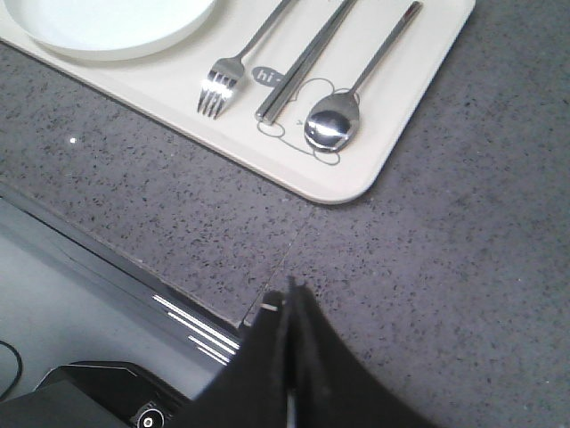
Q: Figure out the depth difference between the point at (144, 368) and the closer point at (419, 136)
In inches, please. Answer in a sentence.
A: The point at (144, 368) is 27.6 inches farther back.
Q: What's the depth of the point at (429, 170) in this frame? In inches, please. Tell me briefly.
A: About 12.3 inches from the camera.
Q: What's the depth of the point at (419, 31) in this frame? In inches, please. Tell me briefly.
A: Roughly 14.8 inches.
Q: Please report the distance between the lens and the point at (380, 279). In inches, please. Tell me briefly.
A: About 10.8 inches from the camera.
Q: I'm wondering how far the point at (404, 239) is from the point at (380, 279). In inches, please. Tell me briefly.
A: Just about 1.3 inches.
